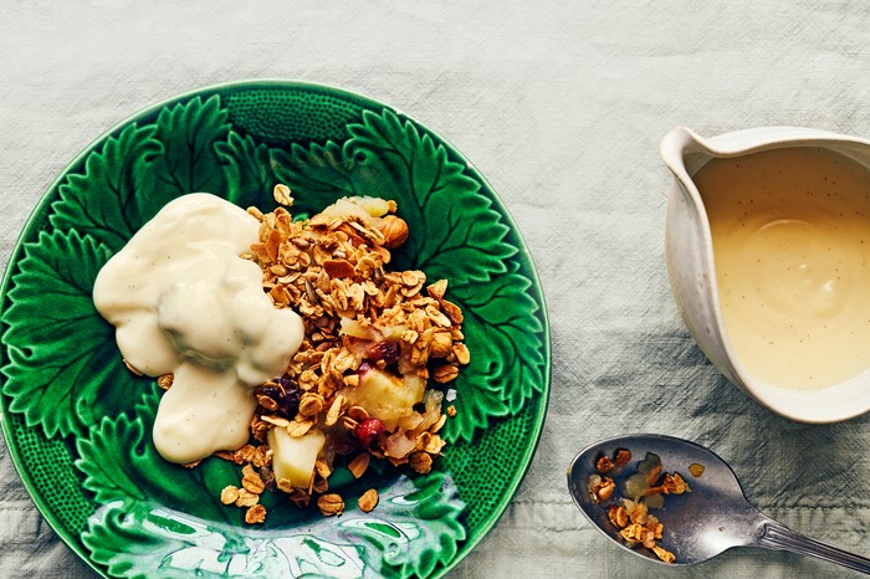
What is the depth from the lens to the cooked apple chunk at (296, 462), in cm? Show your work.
Edge pixels: (310, 431), (310, 489)
Actual span across the line of sight ≈ 2.3 cm
Span in the image = 489 − 431 = 58 px
Focal length ≈ 1880 px
Distance from the camera = focal length × actual span / span in the image = 1880 × 2.3 / 58 = 74.6 cm
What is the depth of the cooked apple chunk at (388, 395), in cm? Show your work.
Edge pixels: (359, 376), (412, 413)
Actual span across the line of sight ≈ 2.6 cm
Span in the image = √((412 − 359)² + (413 − 376)²) = 65 px
Distance from the camera = focal length × actual span / span in the image = 1880 × 2.6 / 65 = 75.2 cm
